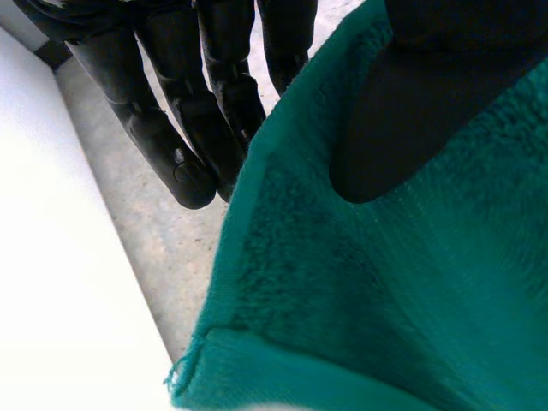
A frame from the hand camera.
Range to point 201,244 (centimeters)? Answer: approximately 65.4 cm
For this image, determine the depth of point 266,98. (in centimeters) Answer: approximately 74.3 cm
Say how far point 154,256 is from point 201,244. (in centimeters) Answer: approximately 11.9 cm
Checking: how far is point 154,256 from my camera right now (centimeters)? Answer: approximately 69.6 cm
